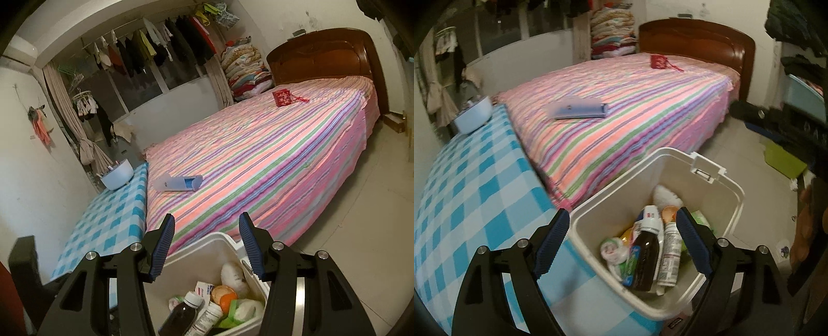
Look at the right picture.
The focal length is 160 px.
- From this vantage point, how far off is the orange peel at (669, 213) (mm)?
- 263 mm.
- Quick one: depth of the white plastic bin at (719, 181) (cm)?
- About 21.8 cm from the camera.
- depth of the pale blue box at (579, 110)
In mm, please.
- I'd estimate 346 mm.
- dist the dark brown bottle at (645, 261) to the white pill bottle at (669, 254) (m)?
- Close to 0.039 m.
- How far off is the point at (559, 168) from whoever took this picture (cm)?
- Depth: 28.6 cm.
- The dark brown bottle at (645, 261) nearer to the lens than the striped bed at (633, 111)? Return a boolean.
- True
